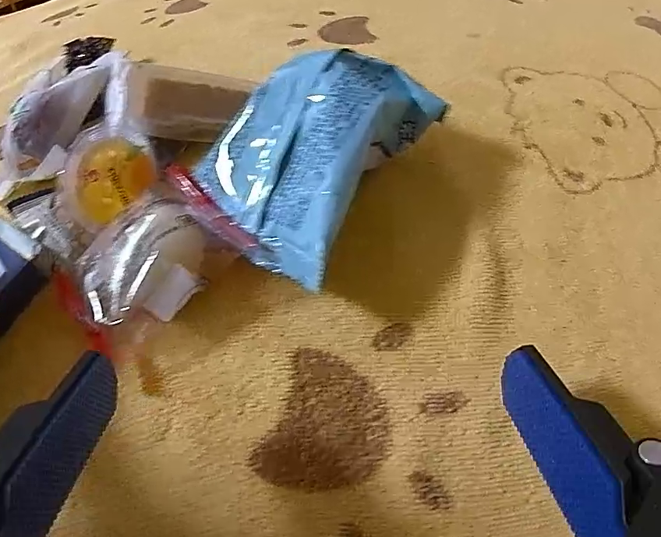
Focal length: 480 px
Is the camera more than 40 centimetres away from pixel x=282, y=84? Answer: no
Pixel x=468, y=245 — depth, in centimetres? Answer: Somewhere near 16.8 centimetres.
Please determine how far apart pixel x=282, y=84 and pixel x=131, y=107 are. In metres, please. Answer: It's about 0.070 metres.
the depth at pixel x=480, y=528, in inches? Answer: It's about 4.4 inches away.
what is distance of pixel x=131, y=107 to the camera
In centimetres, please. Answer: I'd estimate 18.5 centimetres.
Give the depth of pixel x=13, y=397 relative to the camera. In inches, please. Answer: Pixel x=13, y=397 sits about 5.8 inches away.
